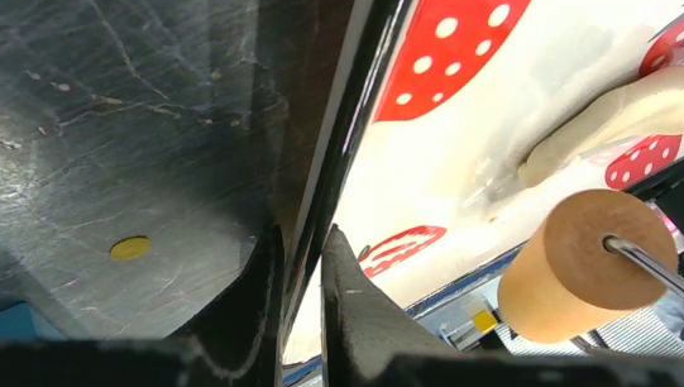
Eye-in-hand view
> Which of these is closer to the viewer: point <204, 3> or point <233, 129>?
point <204, 3>
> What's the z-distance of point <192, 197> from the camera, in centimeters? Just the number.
11.1
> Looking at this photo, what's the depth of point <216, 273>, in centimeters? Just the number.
15.4
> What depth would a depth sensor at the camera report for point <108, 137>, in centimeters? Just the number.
8.2
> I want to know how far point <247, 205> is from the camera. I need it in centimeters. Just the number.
12.7
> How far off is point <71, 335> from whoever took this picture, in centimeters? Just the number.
13.8
